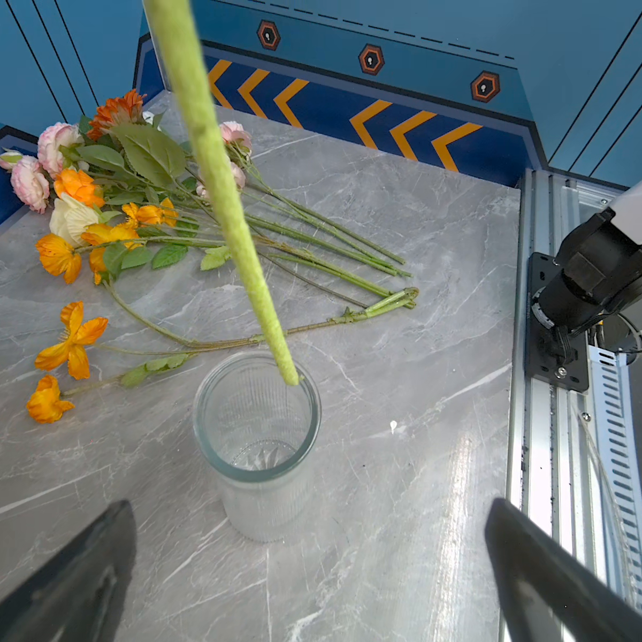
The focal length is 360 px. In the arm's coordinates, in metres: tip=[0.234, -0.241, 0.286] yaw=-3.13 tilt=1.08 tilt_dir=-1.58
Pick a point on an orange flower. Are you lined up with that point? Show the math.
Orange flower: at (81, 335)
Where the gripper would land if lowered straight down: (297, 569)
Offset right in the picture ~ -0.217 m
Offset up in the picture ~ 0.182 m
Picture right, in the arm's axes = (cos(yaw), sin(yaw)) = (cos(-3.13), sin(-3.13)) = (-1.000, -0.012)
Picture up, in the arm's axes = (-sin(yaw), cos(yaw)) = (0.012, -1.000)
Move = offset right * picture right + offset up * picture up = -0.217 * (-1.000, -0.012) + 0.182 * (0.012, -1.000) = (0.219, -0.179) m
Goal = tip + move = (0.234, -0.241) + (0.219, -0.179) = (0.453, -0.420) m
Length of the move = sqrt(0.219**2 + (-0.179)**2) = 0.283 m
Lined up (within 0.02 m)? 0.283 >= 0.02, so no
